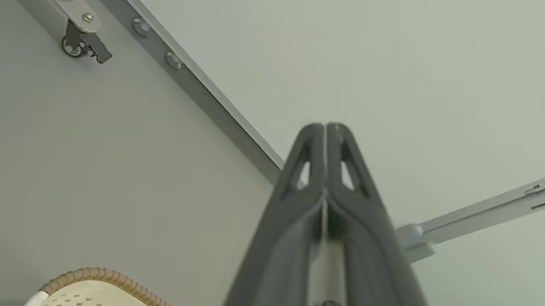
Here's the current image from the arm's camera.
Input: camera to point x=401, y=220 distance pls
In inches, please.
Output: Around 36 inches.
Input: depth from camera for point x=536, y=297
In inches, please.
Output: Around 39 inches.
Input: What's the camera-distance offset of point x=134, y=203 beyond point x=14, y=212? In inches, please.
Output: Around 5 inches.
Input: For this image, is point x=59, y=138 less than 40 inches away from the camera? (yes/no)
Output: Yes.
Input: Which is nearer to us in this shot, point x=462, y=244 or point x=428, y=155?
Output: Point x=428, y=155.
